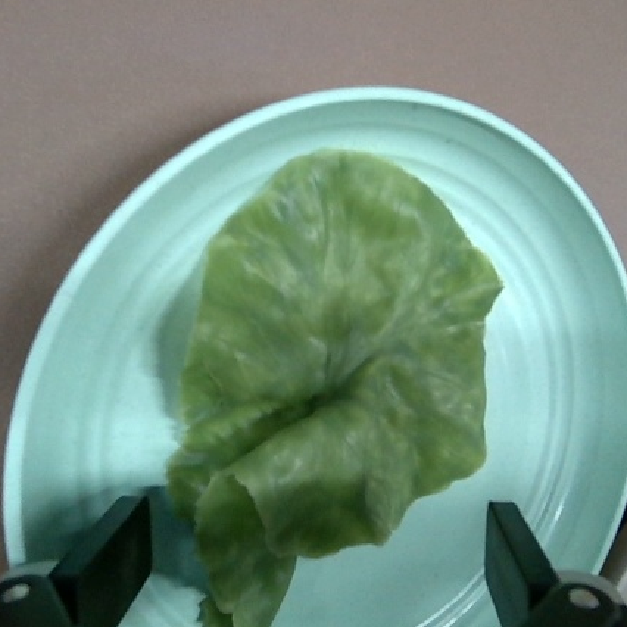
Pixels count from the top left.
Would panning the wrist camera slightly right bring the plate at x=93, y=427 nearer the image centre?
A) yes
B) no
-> B)
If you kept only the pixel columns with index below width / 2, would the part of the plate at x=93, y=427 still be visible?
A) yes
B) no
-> A)
